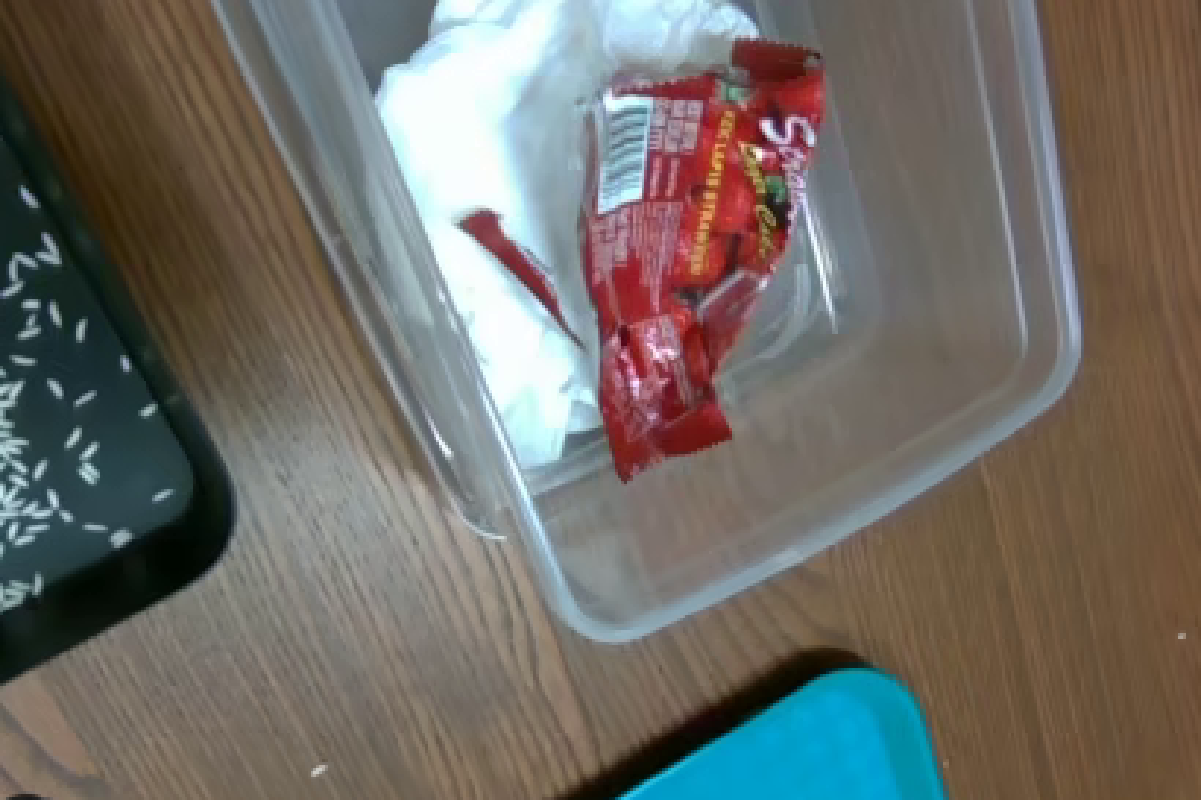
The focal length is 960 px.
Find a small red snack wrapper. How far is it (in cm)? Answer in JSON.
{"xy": [701, 139], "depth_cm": 26.7}
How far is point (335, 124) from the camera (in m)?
0.29
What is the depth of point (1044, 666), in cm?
46.7
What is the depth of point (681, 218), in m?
0.28
